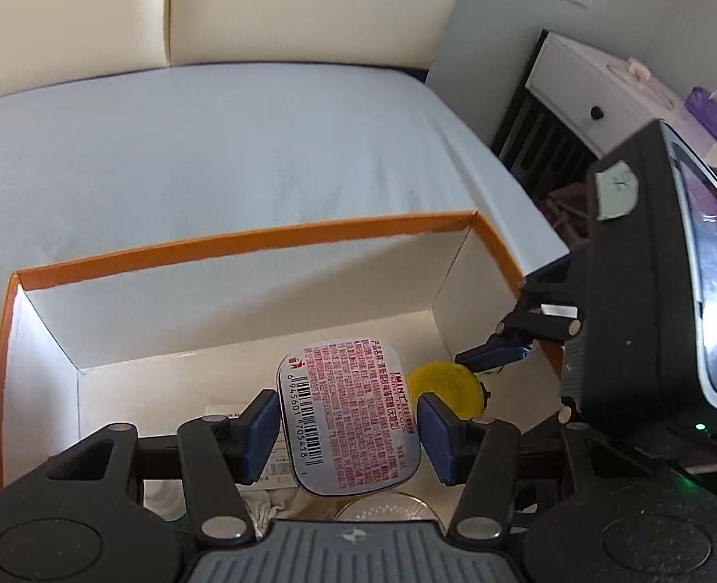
Compare the spot at pixel (571, 442) with the spot at pixel (474, 160): which one is closer to the camera?
spot at pixel (571, 442)
Distance from the spot at pixel (109, 488) to the spot at pixel (552, 244) (mm)? Leave out the unit.
499
Find any box and give the pixel. It may not be in the frame, in which case answer "NOT_FOUND".
(235, 244)
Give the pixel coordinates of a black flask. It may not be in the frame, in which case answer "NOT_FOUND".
NOT_FOUND
